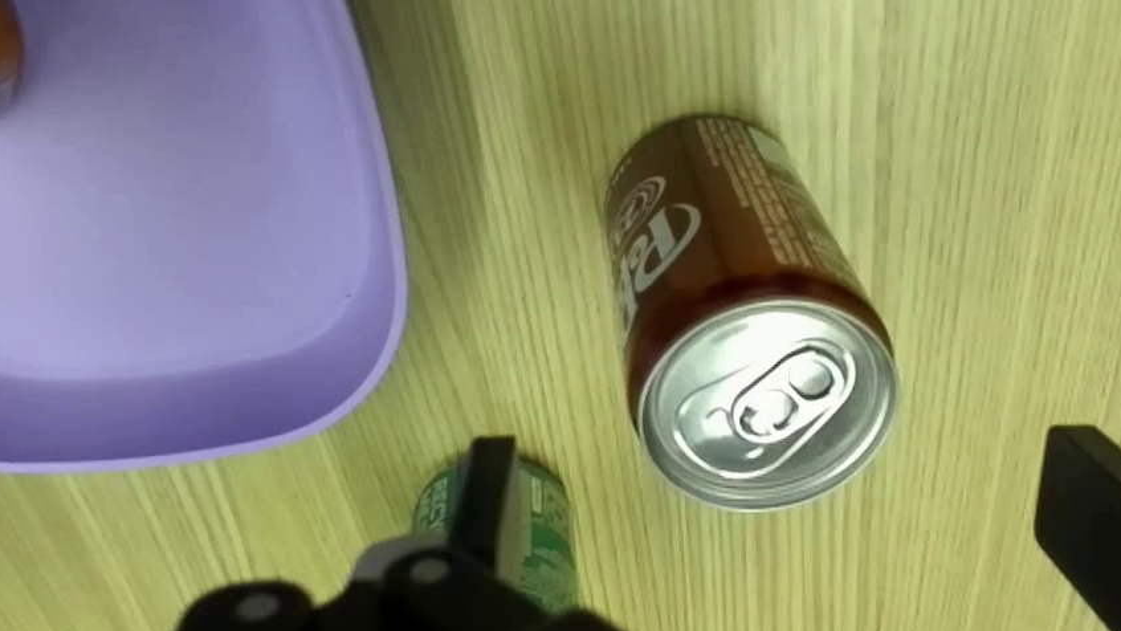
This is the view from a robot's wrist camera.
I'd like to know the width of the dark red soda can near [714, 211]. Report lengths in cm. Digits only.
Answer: 5.4
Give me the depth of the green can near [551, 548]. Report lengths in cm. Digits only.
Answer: 30.3
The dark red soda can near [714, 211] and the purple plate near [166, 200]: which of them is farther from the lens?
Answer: purple plate
